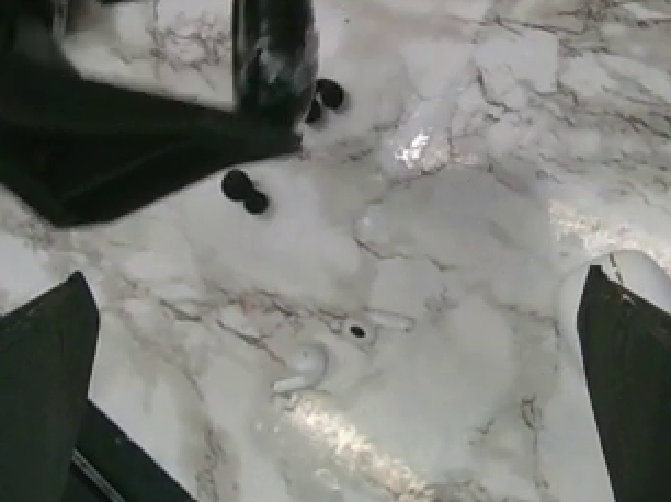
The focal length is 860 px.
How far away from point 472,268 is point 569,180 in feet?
0.186

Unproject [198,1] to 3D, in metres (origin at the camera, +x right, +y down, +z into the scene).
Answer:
(-0.081, -0.148, 0.503)

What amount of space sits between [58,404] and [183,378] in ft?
1.045

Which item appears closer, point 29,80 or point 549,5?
point 29,80

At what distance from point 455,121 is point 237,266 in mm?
134

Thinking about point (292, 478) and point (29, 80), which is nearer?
point (29, 80)

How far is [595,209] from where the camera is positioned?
358 millimetres

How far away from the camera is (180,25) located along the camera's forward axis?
50.5 cm

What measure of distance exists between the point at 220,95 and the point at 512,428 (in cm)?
24.2

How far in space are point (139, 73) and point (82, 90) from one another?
0.979 feet

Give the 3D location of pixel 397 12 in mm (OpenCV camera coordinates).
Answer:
(32, -122, 430)

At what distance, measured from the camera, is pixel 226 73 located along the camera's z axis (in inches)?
18.84

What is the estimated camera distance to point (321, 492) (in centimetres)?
39.5

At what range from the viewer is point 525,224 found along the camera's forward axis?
373 millimetres

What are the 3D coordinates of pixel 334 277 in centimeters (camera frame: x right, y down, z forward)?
(0.0, 1.2, 41.5)

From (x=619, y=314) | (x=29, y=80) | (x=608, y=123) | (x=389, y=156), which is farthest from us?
(x=389, y=156)

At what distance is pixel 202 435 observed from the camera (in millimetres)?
434

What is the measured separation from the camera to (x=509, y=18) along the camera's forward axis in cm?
39.7

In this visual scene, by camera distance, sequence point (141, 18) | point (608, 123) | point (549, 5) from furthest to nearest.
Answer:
1. point (141, 18)
2. point (549, 5)
3. point (608, 123)

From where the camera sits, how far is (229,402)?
431 mm

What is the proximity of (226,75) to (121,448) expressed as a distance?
0.680 ft

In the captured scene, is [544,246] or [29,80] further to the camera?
[544,246]

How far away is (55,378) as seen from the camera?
0.133 meters
